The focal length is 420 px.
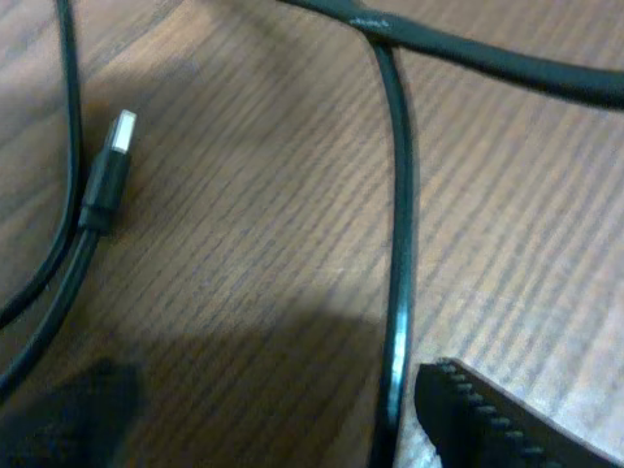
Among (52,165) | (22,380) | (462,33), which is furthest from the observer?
(462,33)

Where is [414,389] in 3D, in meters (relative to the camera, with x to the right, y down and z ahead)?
(0.027, 0.041, 0.114)

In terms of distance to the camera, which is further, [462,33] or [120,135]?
[462,33]

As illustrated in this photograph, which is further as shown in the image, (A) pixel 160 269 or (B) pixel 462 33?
(B) pixel 462 33

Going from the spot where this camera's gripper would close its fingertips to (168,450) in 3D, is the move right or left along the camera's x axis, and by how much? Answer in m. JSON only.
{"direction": "left", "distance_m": 0.028}

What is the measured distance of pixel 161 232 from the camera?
0.122 m

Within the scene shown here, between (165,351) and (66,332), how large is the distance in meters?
0.028

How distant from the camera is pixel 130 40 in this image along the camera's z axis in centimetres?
14.4

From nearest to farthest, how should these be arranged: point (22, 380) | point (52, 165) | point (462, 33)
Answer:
1. point (22, 380)
2. point (52, 165)
3. point (462, 33)

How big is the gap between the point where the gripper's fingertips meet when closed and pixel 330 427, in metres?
0.025

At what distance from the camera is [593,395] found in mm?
117

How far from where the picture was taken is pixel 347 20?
147 mm

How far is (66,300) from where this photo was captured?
0.366ft

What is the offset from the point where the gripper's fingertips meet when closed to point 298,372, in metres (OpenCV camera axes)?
(0.005, 0.003, 0.018)

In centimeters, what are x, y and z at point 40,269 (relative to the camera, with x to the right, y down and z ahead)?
(-7.7, 1.0, 11.3)

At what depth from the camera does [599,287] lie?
127 mm

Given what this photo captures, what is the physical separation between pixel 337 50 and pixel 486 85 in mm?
52

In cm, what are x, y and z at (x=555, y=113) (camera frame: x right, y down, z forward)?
(8.0, -4.0, 14.5)

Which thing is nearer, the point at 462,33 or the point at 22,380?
the point at 22,380

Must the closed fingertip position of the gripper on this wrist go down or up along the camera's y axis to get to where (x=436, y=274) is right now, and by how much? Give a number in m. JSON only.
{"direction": "up", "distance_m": 0.022}

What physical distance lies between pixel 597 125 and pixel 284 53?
0.350 feet

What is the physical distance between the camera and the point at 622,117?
0.481 ft

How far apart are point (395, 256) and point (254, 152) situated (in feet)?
0.177

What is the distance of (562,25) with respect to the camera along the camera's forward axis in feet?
0.519

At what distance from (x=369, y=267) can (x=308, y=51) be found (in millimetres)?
79

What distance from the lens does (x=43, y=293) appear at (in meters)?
0.113

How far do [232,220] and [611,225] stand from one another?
11.4 cm
